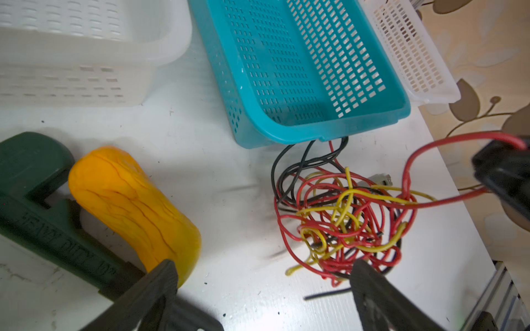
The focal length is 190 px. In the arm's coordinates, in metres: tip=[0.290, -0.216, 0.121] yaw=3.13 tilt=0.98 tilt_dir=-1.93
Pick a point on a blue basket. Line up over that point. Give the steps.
Blue basket: at (308, 82)
Where the gripper would land: (212, 264)
Offset right in the picture ≈ 0.139 m
Offset up in the picture ≈ 0.277 m
Picture right, in the arm's axes = (cos(yaw), sin(yaw)) = (cos(3.13), sin(3.13)) = (-1.000, 0.012)
Picture up, in the arm's axes = (-sin(yaw), cos(yaw)) = (-0.012, -1.000)
Move = offset right × picture right + offset up × picture up = 0.139 × (-1.000, 0.012) + 0.277 × (-0.012, -1.000) = (-0.142, -0.275) m
Goal = tip + move = (0.290, -0.216) + (-0.142, -0.275) = (0.148, -0.491) m
Distance to move = √((-0.142)² + (-0.275)²) = 0.309 m
Lined up before moving (within 0.02 m)? 0.309 ≥ 0.02, so no
